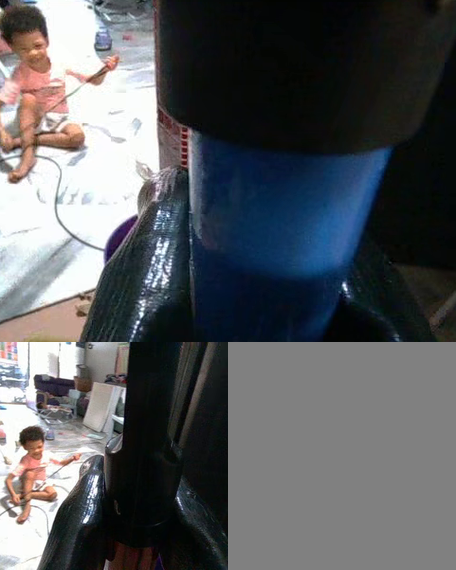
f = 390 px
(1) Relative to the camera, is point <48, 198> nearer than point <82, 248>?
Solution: nope
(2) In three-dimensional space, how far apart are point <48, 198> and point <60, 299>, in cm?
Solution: 43.7
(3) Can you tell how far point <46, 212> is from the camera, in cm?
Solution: 123.2
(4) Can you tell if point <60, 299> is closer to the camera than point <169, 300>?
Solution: nope
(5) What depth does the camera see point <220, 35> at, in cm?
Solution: 5.4
